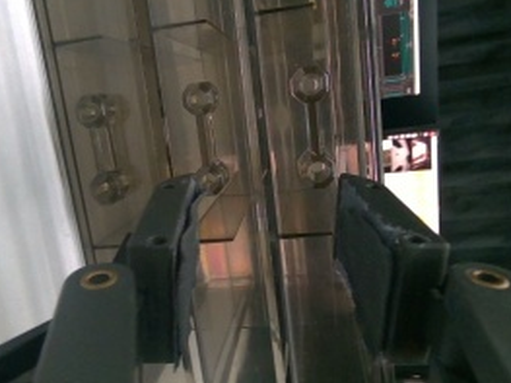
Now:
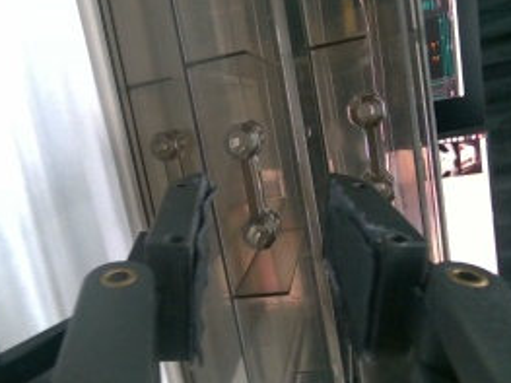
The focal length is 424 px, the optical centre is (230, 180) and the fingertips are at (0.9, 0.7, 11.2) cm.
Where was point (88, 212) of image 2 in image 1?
out of view
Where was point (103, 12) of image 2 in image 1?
out of view
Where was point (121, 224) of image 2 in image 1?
[38, 193]
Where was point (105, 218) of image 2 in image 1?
[18, 188]
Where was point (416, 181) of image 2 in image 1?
[358, 164]
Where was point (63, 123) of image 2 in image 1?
out of view
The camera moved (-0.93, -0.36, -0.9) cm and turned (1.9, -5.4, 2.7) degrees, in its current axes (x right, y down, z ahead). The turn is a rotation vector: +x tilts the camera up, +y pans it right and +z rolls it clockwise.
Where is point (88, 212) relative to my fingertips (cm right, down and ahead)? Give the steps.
Same point in image 1: out of view, so can't triangulate
Depth ≈ 12.7 cm
Right of the camera = (x - centre x) × depth / focal length = (88 - 230) × 12.7 / 424 = -4.3 cm
Down from the camera = (y - centre y) × depth / focal length = (212 - 180) × 12.7 / 424 = 1.0 cm
Offset = (right, down, depth) - fingertips = (-4.3, 1.0, 12.7) - (0.9, 0.7, 11.2) = (-5.2, 0.3, 1.5) cm
Between the fingers? no
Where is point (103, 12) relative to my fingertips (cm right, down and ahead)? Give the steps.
Same point in image 1: out of view, so can't triangulate
Depth ≈ 14.7 cm
Right of the camera = (x - centre x) × depth / focal length = (103 - 230) × 14.7 / 424 = -4.4 cm
Down from the camera = (y - centre y) × depth / focal length = (12 - 180) × 14.7 / 424 = -5.8 cm
Offset = (right, down, depth) - fingertips = (-4.4, -5.8, 14.7) - (0.9, 0.7, 11.2) = (-5.3, -6.5, 3.5) cm
Between the fingers? no
